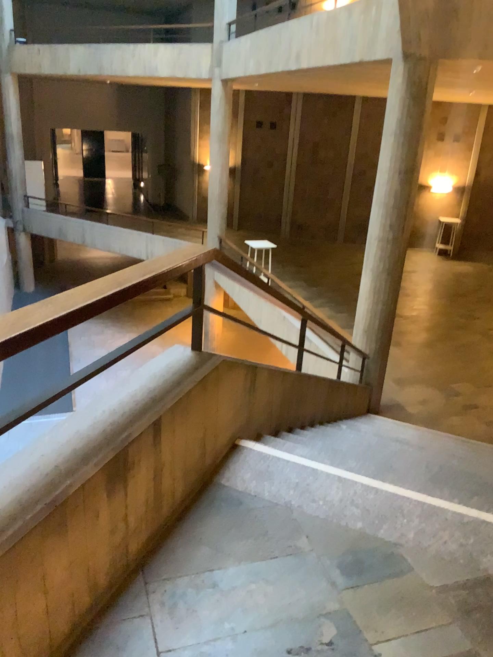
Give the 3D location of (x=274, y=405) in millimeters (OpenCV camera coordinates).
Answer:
(169, 487, 3148)

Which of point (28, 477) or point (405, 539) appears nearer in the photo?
point (28, 477)

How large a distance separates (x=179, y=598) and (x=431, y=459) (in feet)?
6.71

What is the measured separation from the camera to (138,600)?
1687 millimetres

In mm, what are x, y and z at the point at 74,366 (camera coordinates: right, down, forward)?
(-496, 132, 1577)

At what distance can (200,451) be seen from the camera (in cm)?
220

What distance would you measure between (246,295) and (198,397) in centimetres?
94

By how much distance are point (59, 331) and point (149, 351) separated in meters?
0.90

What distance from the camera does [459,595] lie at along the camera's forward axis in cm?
180

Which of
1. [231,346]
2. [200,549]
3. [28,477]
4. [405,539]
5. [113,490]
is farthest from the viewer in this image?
[231,346]

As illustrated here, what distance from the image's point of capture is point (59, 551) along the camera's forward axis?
1.42 m

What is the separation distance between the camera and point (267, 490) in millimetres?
2234

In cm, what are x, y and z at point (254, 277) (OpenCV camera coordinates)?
(4, -21, 264)

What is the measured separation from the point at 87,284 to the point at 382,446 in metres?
2.37

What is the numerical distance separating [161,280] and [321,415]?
7.62 feet

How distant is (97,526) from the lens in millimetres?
1578

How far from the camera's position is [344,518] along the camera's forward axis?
6.90ft

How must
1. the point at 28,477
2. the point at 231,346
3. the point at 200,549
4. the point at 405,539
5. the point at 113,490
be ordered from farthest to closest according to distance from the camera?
the point at 231,346
the point at 405,539
the point at 200,549
the point at 113,490
the point at 28,477

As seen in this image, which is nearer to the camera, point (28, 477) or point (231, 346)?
point (28, 477)

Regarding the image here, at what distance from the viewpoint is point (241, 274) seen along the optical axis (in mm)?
2629

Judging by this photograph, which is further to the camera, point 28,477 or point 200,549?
point 200,549

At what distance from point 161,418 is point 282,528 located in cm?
66

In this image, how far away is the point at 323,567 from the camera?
1868 mm
